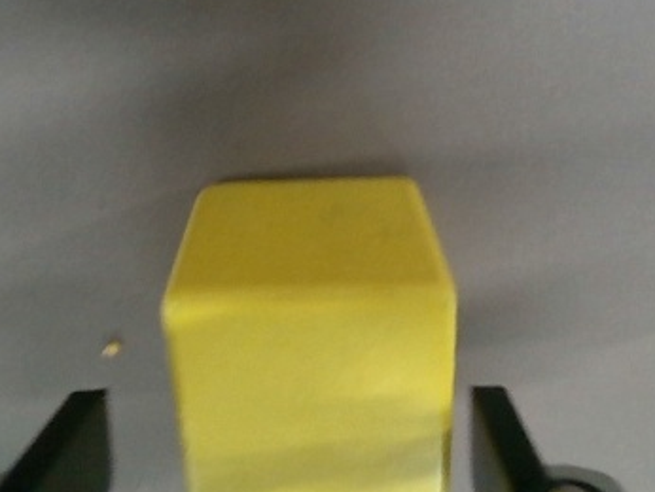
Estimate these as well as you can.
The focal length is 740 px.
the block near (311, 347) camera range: 129 mm
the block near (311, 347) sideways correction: Right 6 mm
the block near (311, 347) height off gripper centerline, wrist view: Up 28 mm
